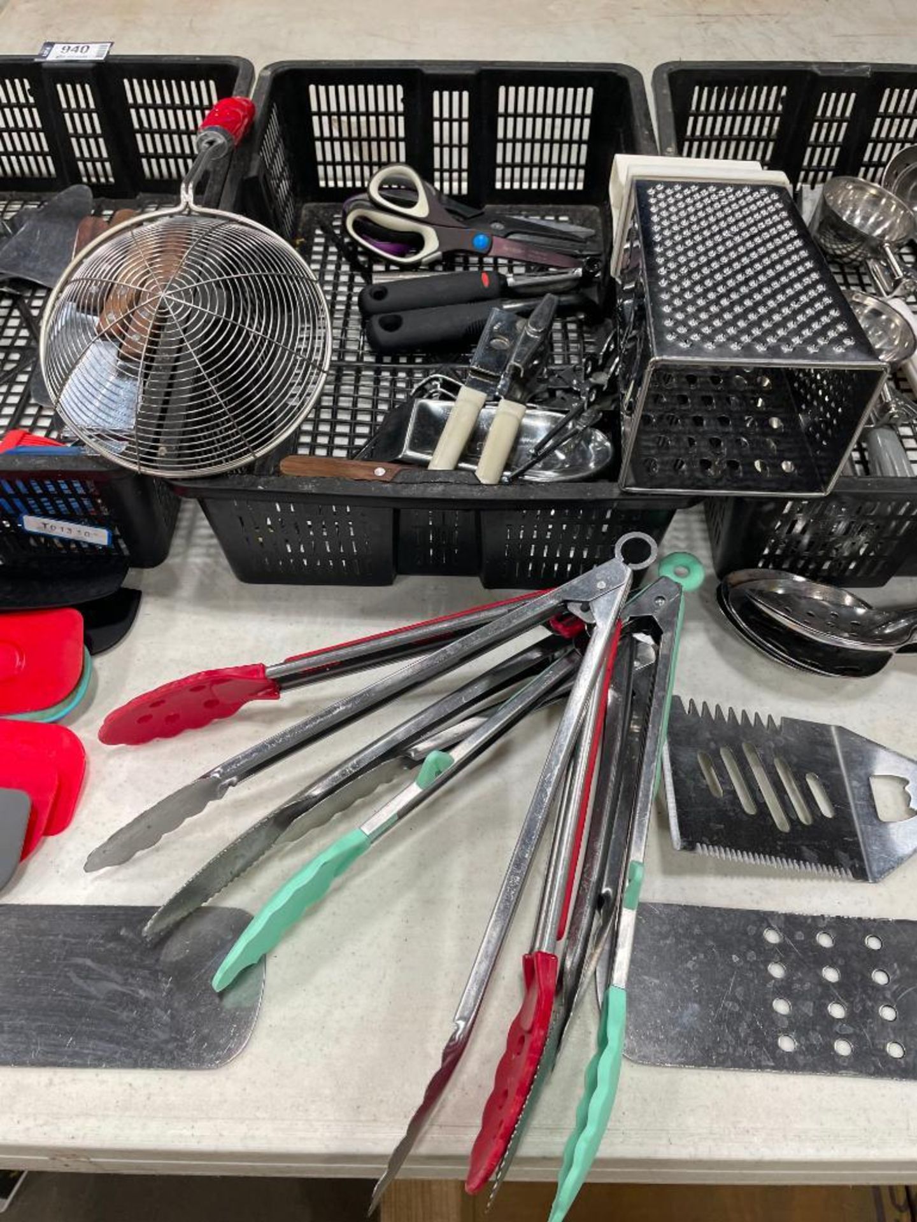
Prompt: does the camera sit more than 1 m from the red silicone tipped tongs at pixel (543, 949)
(yes/no)
Response: No.

Prompt: what is distance of the spot at pixel (903, 846) to the camera
Answer in m.
Response: Roughly 0.639 m.

Prompt: For the log: distance between the spot at pixel (114, 657) and the red silicone tipped tongs at pixel (543, 949) in m?
Response: Roughly 0.324 m.

Prompt: I need to know: is the spot at pixel (386, 333) over 1 m from the camera? (yes/no)
Response: No.

